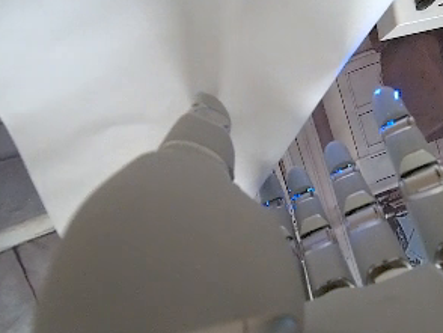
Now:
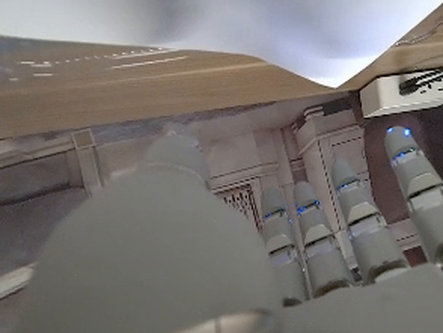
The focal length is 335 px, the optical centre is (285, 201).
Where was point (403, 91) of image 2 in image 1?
[419, 5]
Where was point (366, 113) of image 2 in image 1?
[382, 35]
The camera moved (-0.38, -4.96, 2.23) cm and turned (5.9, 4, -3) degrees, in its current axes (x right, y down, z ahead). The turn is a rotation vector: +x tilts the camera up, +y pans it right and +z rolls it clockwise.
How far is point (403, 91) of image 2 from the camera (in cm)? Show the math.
Same point in image 1: (419, 5)
Lens distortion: small, but non-square pixels can throw off triangulation
Depth ≈ 51.0 cm
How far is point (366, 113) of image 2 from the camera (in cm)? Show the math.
Same point in image 1: (382, 35)
Lens distortion: small, but non-square pixels can throw off triangulation
Depth ≈ 56.8 cm
